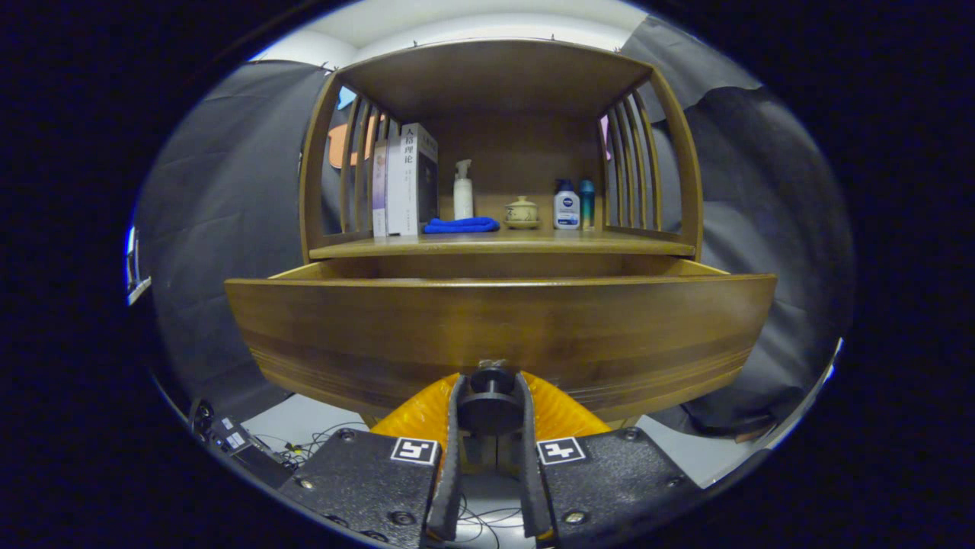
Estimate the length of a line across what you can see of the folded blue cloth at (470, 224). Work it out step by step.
True span ≈ 14.6 cm
Edge pixels: (423, 226), (499, 224)
Span in pixels = √((499 − 423)² + (226 − 224)²) = 76 px
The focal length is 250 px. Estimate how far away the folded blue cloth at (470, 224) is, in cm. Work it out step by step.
Depth = focal length × true span / span in pixels = 250 × 14.6 / 76 = 48.0 cm
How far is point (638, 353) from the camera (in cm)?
14.1
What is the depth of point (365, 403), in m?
0.149
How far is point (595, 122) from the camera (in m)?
0.492
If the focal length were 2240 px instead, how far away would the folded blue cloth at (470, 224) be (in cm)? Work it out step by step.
Depth = focal length × true span / span in pixels = 2240 × 14.6 / 76 = 430.3 cm
